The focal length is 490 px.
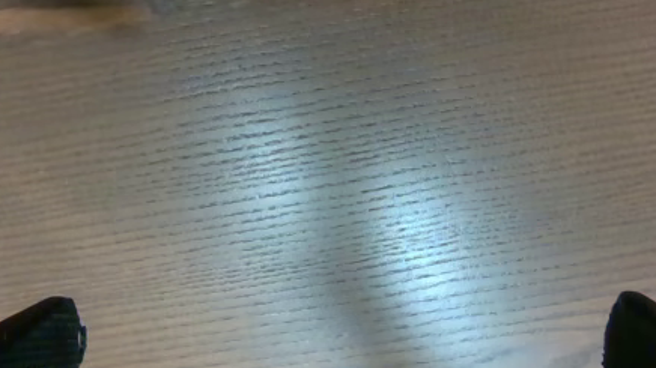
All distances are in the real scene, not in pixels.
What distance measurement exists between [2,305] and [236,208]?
0.106 m

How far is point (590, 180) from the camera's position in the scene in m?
0.203

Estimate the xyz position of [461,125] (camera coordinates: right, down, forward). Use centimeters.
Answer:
(5.0, -2.2, 18.4)

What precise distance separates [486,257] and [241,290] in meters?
0.106

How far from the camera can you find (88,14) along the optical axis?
0.491ft

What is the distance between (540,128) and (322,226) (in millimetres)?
93

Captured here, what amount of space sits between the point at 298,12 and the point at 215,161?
6.1 centimetres

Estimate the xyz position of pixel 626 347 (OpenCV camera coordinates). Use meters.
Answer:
(0.047, 0.026, 0.079)

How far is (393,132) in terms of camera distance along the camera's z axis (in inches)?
7.16

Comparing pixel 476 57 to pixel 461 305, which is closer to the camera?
pixel 476 57

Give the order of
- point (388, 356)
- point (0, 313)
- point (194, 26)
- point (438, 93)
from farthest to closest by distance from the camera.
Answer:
1. point (388, 356)
2. point (0, 313)
3. point (438, 93)
4. point (194, 26)

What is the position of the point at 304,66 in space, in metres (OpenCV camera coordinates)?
(-0.008, -0.040, 0.166)

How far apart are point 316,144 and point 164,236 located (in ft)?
0.230

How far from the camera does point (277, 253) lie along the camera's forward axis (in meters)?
0.201

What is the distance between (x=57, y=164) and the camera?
0.563ft

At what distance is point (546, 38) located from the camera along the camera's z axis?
0.172 metres

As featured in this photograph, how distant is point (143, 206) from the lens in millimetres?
184

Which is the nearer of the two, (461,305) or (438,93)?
(438,93)

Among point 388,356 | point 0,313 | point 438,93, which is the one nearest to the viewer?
point 438,93

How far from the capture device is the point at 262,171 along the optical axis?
0.600 ft

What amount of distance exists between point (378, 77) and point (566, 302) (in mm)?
145

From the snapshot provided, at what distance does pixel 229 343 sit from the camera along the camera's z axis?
22.0 centimetres
